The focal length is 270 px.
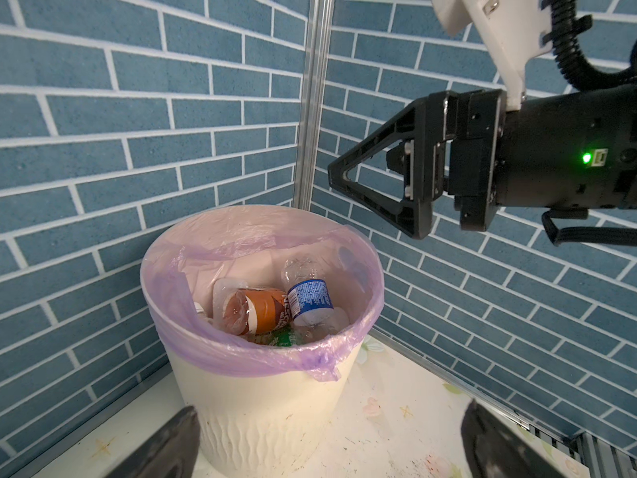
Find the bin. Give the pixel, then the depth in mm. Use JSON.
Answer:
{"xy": [262, 405], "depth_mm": 243}

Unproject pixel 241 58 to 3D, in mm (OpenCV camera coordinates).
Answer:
(-117, -256, 437)

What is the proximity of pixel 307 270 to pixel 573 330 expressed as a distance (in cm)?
49.1

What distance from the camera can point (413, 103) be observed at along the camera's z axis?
130 mm

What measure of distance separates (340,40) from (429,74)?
0.603 ft

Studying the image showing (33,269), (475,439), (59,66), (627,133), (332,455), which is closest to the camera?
(475,439)

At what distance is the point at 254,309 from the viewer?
334 millimetres

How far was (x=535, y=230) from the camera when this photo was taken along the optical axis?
44.2 cm

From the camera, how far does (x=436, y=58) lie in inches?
17.80

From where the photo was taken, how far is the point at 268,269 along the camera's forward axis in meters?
0.440

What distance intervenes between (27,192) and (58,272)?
93mm

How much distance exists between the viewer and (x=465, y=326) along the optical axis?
0.566 m

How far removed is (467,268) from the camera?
52.3 centimetres

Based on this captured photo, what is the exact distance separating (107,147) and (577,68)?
0.423 meters

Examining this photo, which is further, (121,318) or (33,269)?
(121,318)

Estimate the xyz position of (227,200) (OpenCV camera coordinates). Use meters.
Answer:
(-0.168, -0.064, 0.509)

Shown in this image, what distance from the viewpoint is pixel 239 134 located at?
481 mm

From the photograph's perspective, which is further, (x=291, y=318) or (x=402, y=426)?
(x=402, y=426)
